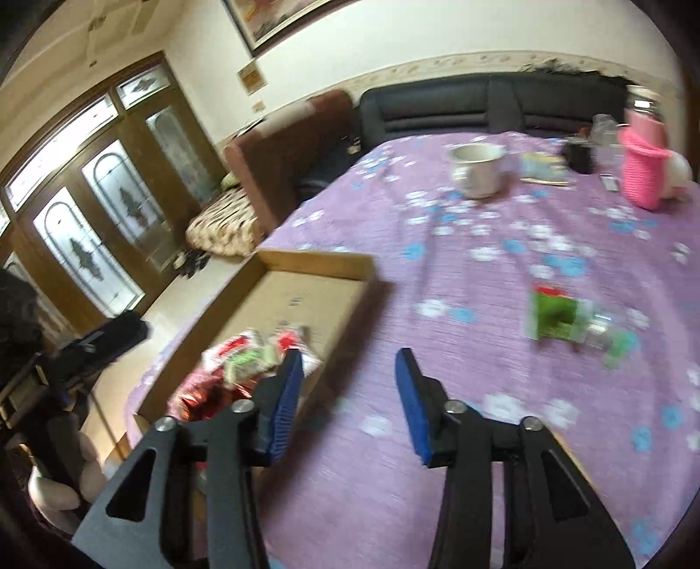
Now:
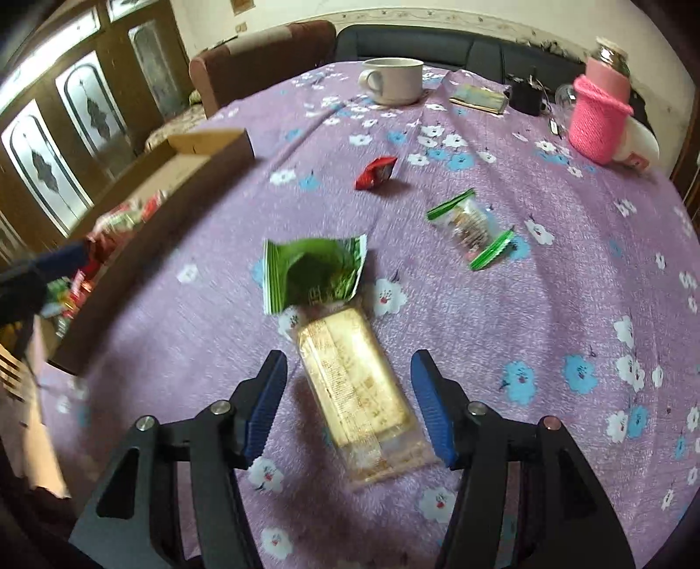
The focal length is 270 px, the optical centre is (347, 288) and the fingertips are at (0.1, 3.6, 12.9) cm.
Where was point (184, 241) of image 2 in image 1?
[351, 389]
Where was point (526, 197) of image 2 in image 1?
[625, 286]
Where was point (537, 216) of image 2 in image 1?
[635, 303]
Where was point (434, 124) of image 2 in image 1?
[535, 222]
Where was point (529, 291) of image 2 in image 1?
[641, 374]
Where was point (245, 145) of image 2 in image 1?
[374, 269]
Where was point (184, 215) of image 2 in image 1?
[337, 359]
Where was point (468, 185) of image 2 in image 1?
[589, 292]
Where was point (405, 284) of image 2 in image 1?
[574, 399]
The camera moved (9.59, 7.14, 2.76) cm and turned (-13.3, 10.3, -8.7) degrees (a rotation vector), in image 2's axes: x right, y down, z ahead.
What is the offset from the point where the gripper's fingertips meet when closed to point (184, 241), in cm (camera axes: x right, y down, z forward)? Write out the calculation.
Same point in image 1: (351, 389)
Lens distortion: too large to triangulate
Estimated depth ≈ 20.1 cm
Right of the camera ≈ -14.1 cm
Down from the camera ≈ -4.1 cm
Offset = (right, down, depth) - fingertips = (-14.1, -4.1, 20.1) - (0.1, 3.6, 12.9) = (-14.2, -7.7, 7.2) cm
Between the fingers? no
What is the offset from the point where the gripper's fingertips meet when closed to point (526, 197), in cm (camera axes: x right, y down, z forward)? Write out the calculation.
Same point in image 1: (625, 286)
Lens distortion: too large to triangulate
Estimated depth ≈ 17.8 cm
Right of the camera ≈ 14.8 cm
Down from the camera ≈ -7.6 cm
Offset = (right, down, depth) - fingertips = (14.8, -7.6, 17.8) - (0.1, 3.6, 12.9) = (14.7, -11.2, 4.9) cm
Between the fingers? no
